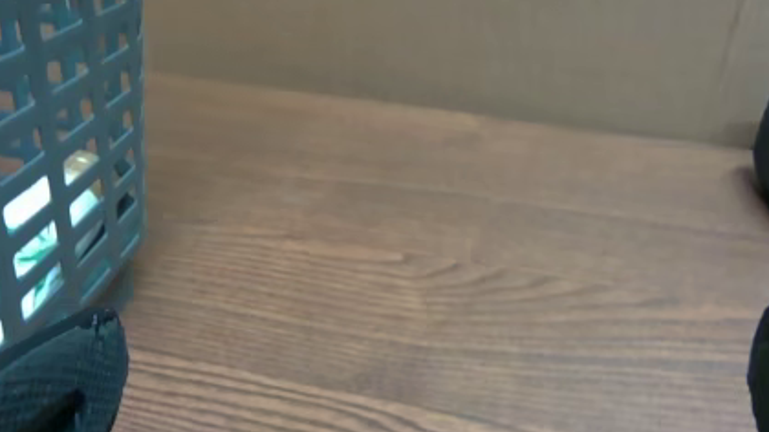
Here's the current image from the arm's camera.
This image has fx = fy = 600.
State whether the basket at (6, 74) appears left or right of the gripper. Left
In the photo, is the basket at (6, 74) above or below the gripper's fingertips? Above
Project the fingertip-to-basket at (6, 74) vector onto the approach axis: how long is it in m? 0.128 m
